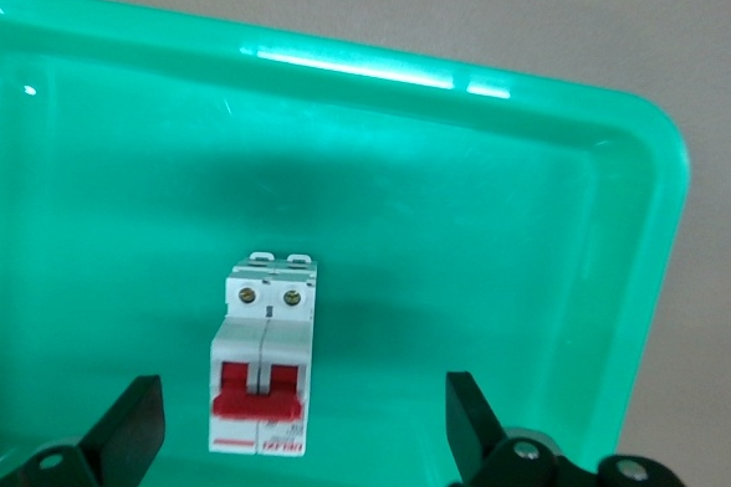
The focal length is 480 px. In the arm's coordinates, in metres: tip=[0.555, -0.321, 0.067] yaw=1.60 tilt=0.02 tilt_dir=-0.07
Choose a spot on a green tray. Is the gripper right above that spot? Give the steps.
Green tray: at (486, 214)
Where the gripper would land: (306, 368)
Error right in the image: about 0.083 m
Error up in the image: about 0.046 m
Image right, in the arm's axes = (cos(yaw), sin(yaw)) = (cos(1.60), sin(1.60)) = (-0.029, 1.000)
Image up, in the arm's axes = (-sin(yaw), cos(yaw)) = (-1.000, -0.029)
Move = error right * image right + error up * image up = 0.083 * (-0.029, 1.000) + 0.046 * (-1.000, -0.029) = (-0.048, 0.082) m
Target = tip + move = (0.555, -0.321) + (-0.048, 0.082) = (0.507, -0.239) m
Length of the move = sqrt((-0.048)^2 + 0.082^2) = 0.095 m
Lined up (within 0.02 m)? 0.095 >= 0.02, so no
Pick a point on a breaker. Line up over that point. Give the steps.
Breaker: at (260, 382)
Where the gripper would land: (306, 368)
Error right in the image: about -0.016 m
Error up in the image: about -0.005 m
Image right, in the arm's axes = (cos(yaw), sin(yaw)) = (cos(1.60), sin(1.60)) = (-0.029, 1.000)
Image up, in the arm's axes = (-sin(yaw), cos(yaw)) = (-1.000, -0.029)
Move = error right * image right + error up * image up = -0.016 * (-0.029, 1.000) + (-0.005) * (-1.000, -0.029) = (0.005, -0.016) m
Target = tip + move = (0.555, -0.321) + (0.005, -0.016) = (0.560, -0.337) m
Length of the move = sqrt(0.005^2 + (-0.016)^2) = 0.017 m
Already lined up (within 0.02 m)? 0.017 < 0.02, so yes
